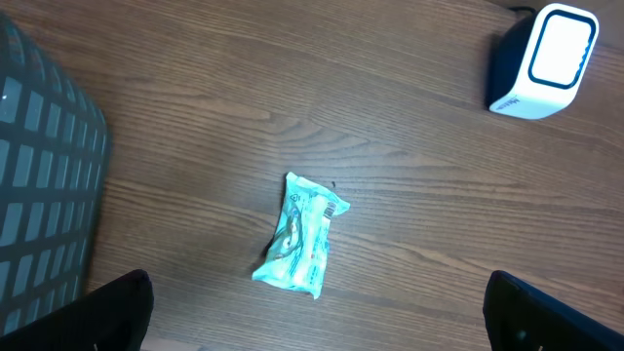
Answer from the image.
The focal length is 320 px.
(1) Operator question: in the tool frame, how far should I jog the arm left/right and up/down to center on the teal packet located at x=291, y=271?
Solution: left: 0.025 m / down: 0.174 m
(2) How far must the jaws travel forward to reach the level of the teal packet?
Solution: ~0.195 m
